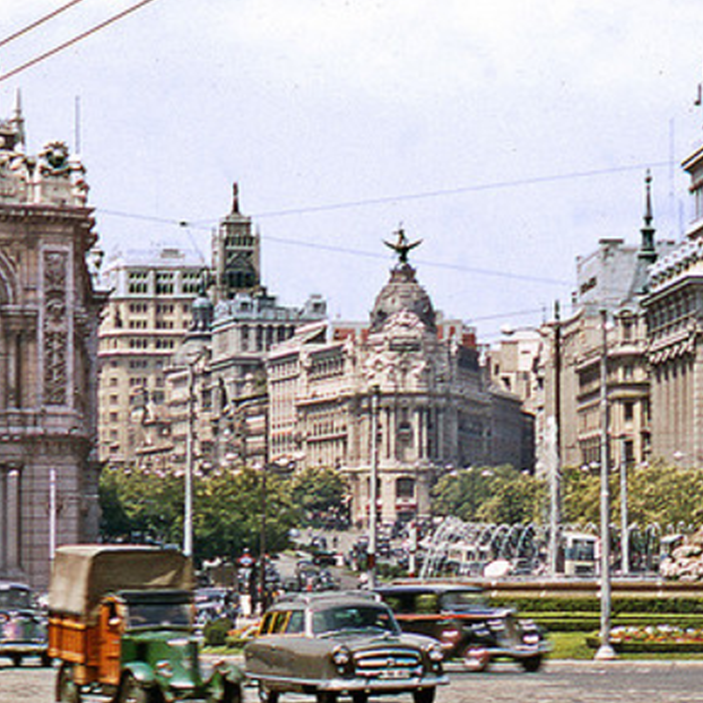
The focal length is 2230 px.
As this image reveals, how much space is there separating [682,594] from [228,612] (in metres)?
24.9

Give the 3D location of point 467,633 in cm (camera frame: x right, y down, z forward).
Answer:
(249, 609, 4795)

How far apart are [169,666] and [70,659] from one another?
9.89ft

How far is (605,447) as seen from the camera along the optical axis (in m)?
60.3

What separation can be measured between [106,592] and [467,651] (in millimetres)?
15836

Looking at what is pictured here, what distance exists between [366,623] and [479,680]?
336 inches

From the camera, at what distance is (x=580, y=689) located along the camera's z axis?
39.8 metres

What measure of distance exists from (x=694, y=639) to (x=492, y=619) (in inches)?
254

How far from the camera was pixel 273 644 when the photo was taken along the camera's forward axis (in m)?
36.1

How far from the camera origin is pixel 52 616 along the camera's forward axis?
35.3 m

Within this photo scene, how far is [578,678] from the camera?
4386cm

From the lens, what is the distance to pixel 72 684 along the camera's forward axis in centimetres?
3266

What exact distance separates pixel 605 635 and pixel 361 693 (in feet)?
61.2

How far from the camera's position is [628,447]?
6537 cm

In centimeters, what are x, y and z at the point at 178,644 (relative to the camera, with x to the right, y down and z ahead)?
(-242, 410, 3111)

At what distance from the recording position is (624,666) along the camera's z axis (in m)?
48.8

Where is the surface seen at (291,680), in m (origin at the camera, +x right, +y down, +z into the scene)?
(-0.95, 5.23, 35.33)

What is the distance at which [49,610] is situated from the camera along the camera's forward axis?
35.6m
